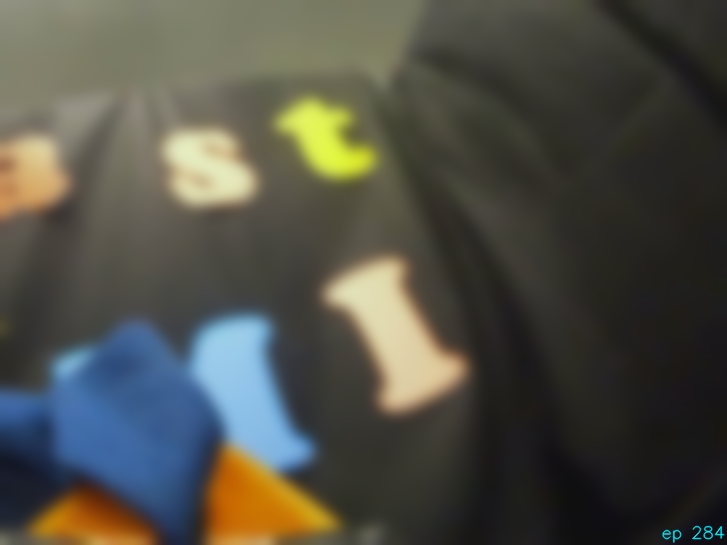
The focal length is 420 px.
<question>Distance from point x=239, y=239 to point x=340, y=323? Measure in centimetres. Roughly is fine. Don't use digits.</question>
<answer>Twenty-four centimetres.</answer>
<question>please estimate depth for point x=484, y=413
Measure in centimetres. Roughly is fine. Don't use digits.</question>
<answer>Sixty-eight centimetres.</answer>
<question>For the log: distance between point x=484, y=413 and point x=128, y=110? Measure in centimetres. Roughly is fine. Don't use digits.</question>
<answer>One hundred centimetres.</answer>
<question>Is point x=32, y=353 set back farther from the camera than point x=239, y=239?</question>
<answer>No.</answer>
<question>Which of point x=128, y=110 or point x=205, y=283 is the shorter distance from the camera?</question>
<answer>Point x=205, y=283.</answer>
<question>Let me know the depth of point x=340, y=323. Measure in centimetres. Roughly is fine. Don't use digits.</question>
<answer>Sixty-eight centimetres.</answer>
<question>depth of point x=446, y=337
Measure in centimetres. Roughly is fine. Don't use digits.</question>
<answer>Seventy-four centimetres.</answer>
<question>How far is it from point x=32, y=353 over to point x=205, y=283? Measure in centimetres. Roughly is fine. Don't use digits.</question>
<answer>Thirty centimetres.</answer>
